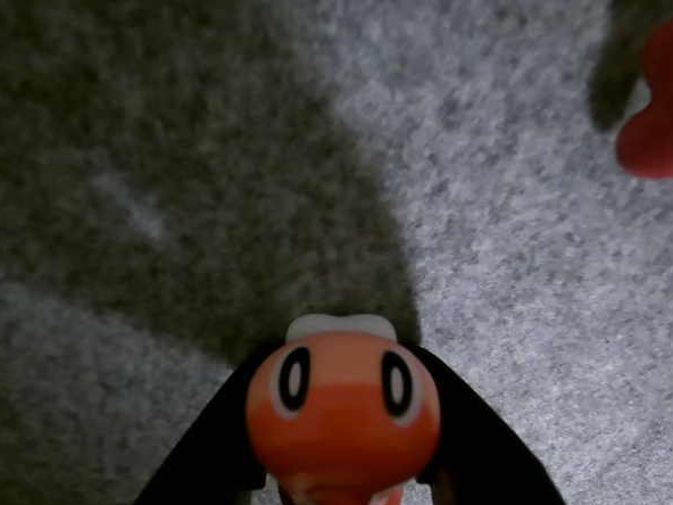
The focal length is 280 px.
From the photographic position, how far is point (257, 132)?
0.075m

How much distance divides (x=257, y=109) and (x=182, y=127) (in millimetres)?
21

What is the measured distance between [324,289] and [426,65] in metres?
0.071

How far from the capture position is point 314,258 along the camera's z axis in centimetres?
9.1

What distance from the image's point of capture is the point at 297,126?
7.5cm

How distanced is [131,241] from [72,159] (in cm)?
2.6

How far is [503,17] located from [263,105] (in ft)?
0.213

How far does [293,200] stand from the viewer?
83mm

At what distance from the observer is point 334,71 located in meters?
0.071

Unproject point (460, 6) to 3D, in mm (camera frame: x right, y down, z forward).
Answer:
(31, -61, 68)

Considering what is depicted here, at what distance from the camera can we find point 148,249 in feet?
0.276

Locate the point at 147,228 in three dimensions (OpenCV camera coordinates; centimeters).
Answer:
(-5.7, -0.7, 8.2)

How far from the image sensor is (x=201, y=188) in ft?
0.259

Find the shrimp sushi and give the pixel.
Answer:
(345,410)

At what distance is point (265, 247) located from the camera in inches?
3.45
